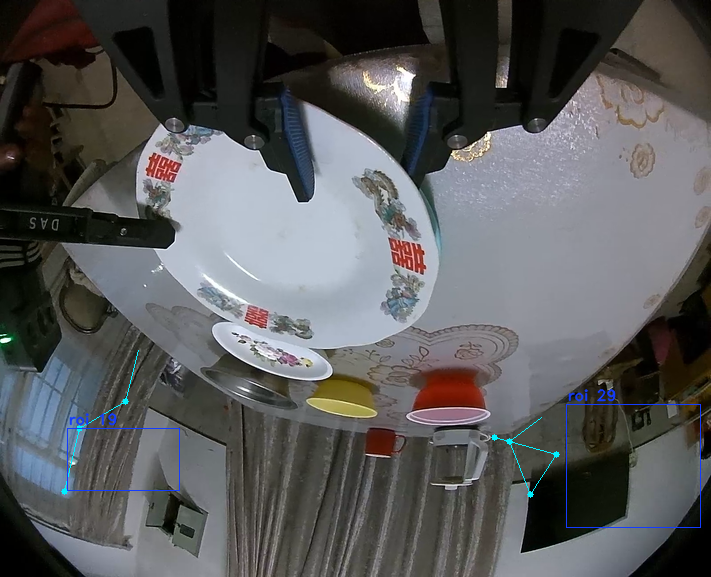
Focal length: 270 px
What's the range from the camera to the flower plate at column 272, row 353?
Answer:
~14.2 inches
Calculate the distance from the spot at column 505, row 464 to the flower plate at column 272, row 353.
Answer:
~75.8 inches
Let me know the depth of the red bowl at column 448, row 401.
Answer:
~11.6 inches
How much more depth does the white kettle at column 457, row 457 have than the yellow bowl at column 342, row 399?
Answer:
~42.6 inches
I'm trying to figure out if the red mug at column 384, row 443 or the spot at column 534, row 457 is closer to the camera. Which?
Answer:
The red mug at column 384, row 443
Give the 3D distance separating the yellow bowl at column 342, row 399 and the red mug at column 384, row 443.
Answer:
~18.4 inches
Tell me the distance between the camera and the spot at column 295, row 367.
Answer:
~14.3 inches
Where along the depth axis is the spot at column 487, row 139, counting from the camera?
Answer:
~4.7 inches
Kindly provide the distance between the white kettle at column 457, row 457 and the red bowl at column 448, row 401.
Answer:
~68.0 inches
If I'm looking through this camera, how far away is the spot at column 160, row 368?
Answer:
~77.4 inches
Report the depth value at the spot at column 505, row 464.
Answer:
~51.4 inches
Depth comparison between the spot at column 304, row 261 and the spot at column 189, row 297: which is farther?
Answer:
The spot at column 189, row 297
